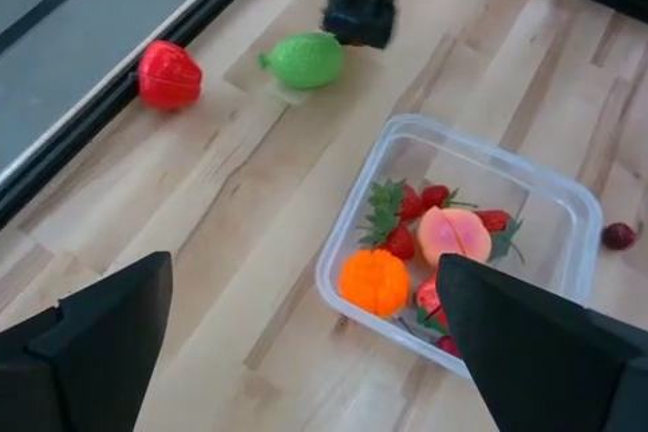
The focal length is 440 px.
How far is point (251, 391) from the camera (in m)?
0.319
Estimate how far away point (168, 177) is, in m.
0.392
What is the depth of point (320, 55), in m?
0.403
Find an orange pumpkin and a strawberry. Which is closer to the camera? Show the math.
Orange pumpkin: at (375, 277), depth ≈ 31.8 cm
Strawberry: at (494, 217), depth ≈ 35.1 cm
Comparison: 31.8 < 35.1
Closer to the camera: orange pumpkin
